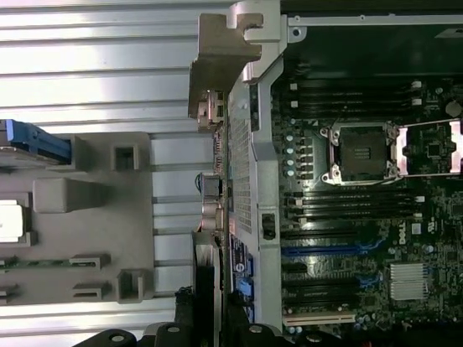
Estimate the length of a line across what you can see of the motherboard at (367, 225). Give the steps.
True size ≈ 30.4 cm
Edges: (367, 80), (367, 330)
Apparent size = 330 - 80 = 250 px
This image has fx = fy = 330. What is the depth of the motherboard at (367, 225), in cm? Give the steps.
Distance from the camera = focal length * true size / apparent size = 330 * 30.4 / 250 = 40.1 cm
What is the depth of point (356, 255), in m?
0.401
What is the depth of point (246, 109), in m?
0.259
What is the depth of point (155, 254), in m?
0.412
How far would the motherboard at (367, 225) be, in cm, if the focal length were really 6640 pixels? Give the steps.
Distance from the camera = focal length * true size / apparent size = 6640 * 30.4 / 250 = 807.4 cm
